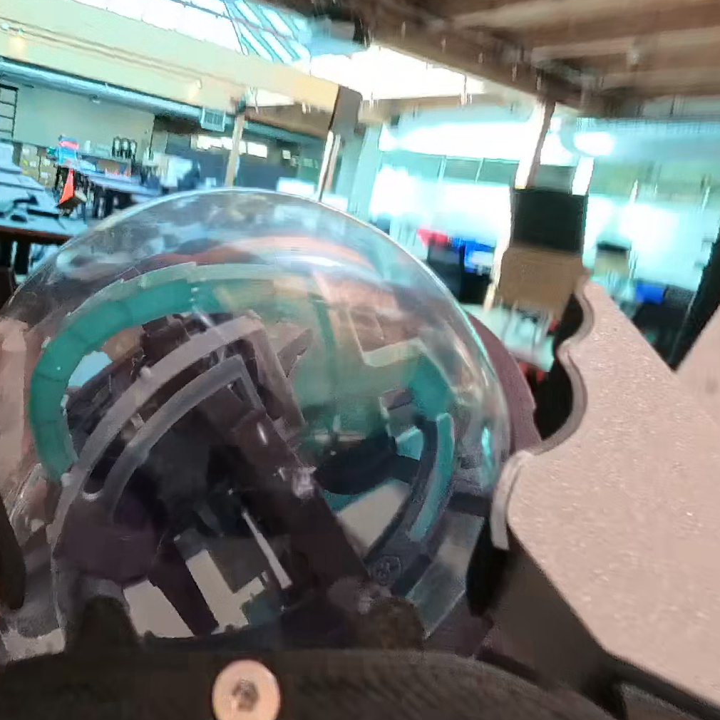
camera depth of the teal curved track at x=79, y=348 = 12 centimeters.
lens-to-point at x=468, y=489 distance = 14 centimeters.
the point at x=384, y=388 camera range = 13 centimeters.
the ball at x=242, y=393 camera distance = 12 centimeters.
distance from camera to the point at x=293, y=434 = 12 centimeters.
